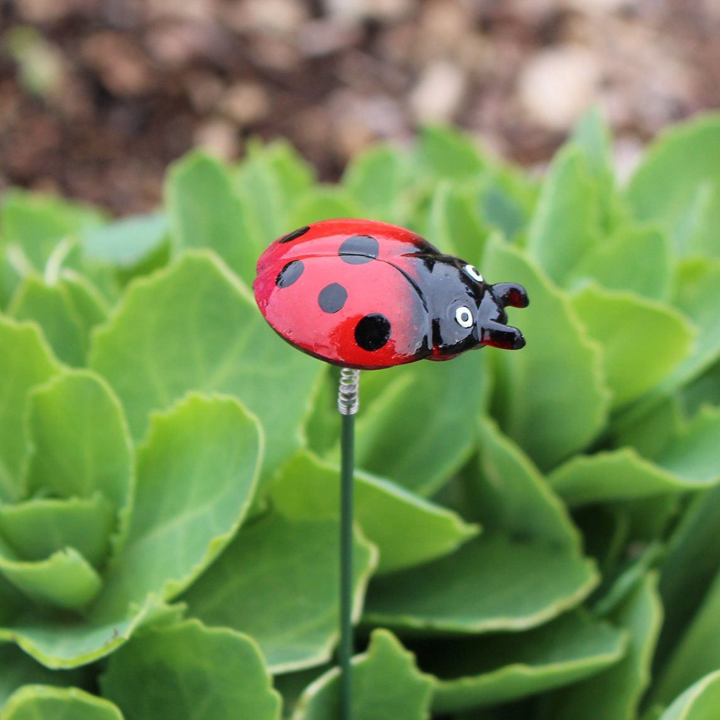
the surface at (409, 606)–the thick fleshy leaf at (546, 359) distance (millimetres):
87
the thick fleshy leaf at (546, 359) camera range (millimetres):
403
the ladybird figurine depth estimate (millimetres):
285
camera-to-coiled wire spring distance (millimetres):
291
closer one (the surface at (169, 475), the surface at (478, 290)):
surface at (478, 290)
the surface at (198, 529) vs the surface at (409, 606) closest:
surface at (198, 529)
